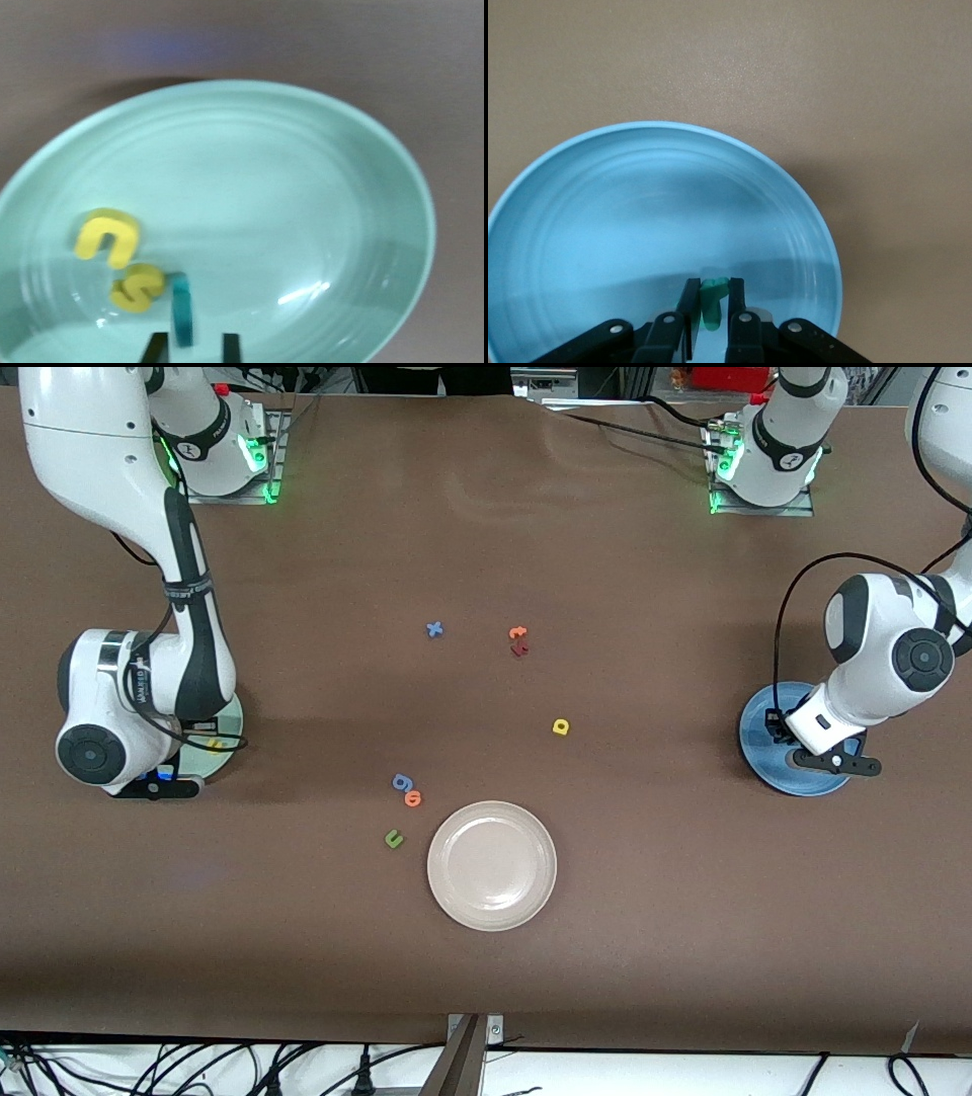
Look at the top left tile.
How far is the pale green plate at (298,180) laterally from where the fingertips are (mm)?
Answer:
right: 44 mm
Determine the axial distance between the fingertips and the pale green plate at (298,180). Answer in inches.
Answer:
0.3 in
